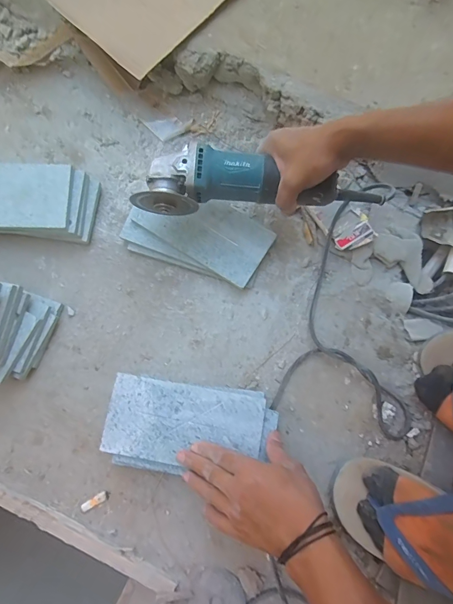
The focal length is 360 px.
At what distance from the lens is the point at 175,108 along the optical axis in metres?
0.592

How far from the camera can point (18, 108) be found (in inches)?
23.37

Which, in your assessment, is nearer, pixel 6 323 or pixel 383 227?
pixel 6 323

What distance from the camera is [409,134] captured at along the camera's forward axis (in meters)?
0.347

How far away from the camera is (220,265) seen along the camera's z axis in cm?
52.3

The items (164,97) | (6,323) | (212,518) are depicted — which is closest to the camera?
(212,518)

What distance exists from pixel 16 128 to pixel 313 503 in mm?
691

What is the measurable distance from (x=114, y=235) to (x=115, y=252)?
28 millimetres

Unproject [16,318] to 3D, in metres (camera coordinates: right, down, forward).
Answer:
(-0.282, 0.022, 0.484)

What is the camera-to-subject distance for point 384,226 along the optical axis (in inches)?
21.73

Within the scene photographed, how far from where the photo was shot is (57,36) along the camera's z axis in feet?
1.938

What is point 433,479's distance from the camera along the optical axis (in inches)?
18.80

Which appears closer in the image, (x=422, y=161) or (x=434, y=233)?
(x=422, y=161)

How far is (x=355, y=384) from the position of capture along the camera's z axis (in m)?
0.522

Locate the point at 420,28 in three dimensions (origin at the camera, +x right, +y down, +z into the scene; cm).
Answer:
(29.9, -42.0, 54.6)

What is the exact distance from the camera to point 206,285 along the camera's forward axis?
1.807 ft

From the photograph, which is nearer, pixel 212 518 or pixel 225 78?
pixel 212 518

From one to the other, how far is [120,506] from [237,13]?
28.88 inches

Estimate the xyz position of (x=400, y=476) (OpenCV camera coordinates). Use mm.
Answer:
(223, 224, 464)

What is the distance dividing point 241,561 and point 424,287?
0.461 m

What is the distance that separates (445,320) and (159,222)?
448 mm

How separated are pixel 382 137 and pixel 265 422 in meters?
0.361

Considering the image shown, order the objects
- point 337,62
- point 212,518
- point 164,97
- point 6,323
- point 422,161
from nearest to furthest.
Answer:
point 422,161
point 212,518
point 6,323
point 337,62
point 164,97
